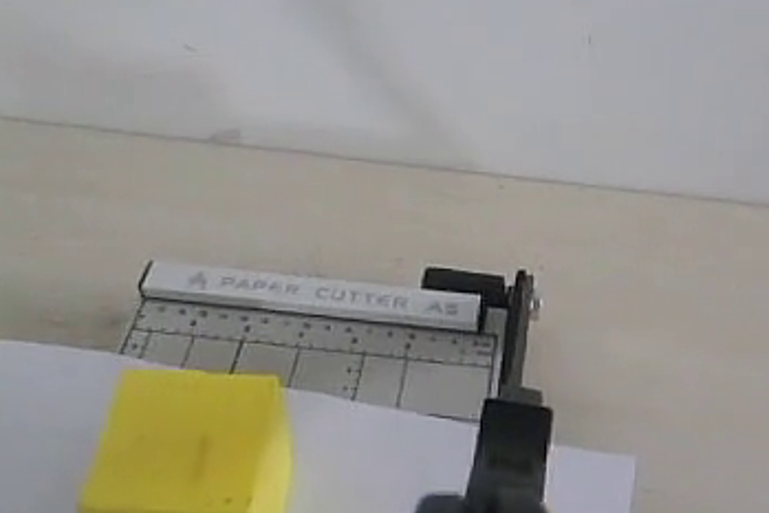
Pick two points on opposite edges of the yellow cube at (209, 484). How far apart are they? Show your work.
Physical size ≈ 7.5 cm
Endpoints: (88, 475), (286, 490)
Size in the image = √((286 − 88)² + (490 − 475)²) = 199 px
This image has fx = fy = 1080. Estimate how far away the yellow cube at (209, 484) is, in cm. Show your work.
Depth = focal length × physical size / size in the image = 1080 × 7.5 / 199 = 40.7 cm
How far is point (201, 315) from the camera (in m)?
0.518
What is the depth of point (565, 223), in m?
0.622
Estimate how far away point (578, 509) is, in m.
0.452
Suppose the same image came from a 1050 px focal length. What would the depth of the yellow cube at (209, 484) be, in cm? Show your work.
Depth = focal length × physical size / size in the image = 1050 × 7.5 / 199 = 39.6 cm
